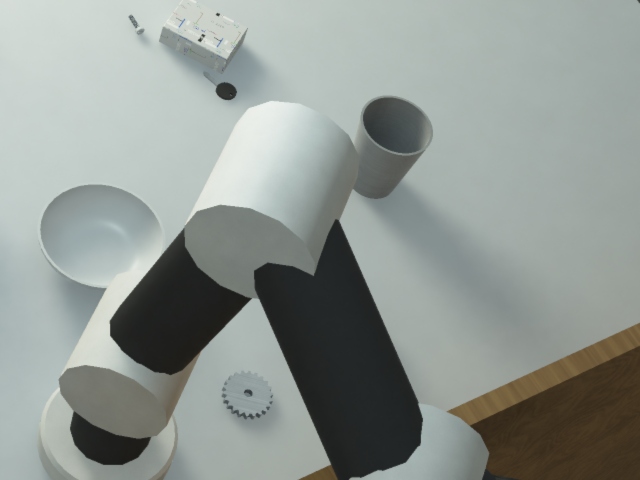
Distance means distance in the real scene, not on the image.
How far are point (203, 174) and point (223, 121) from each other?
0.293 ft

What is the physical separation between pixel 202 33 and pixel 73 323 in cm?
44.5

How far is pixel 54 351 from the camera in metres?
1.599

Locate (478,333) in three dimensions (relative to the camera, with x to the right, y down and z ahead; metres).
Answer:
(0.185, 0.109, 1.767)

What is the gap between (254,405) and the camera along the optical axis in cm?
162.0

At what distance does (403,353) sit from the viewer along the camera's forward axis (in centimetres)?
172.1

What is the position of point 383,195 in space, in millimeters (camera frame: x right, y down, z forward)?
(77, -54, 1838)

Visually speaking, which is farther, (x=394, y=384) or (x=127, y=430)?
(x=127, y=430)

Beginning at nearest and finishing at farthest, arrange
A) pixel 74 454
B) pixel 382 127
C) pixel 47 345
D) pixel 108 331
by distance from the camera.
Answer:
pixel 108 331 → pixel 74 454 → pixel 47 345 → pixel 382 127

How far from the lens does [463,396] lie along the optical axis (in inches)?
67.33

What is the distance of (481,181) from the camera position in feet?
6.249

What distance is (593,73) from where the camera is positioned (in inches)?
81.72

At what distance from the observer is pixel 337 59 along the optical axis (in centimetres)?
195.7

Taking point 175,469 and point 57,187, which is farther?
point 57,187

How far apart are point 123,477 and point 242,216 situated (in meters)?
0.479

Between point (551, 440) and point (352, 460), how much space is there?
0.438m

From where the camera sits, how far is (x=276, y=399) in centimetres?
164.1
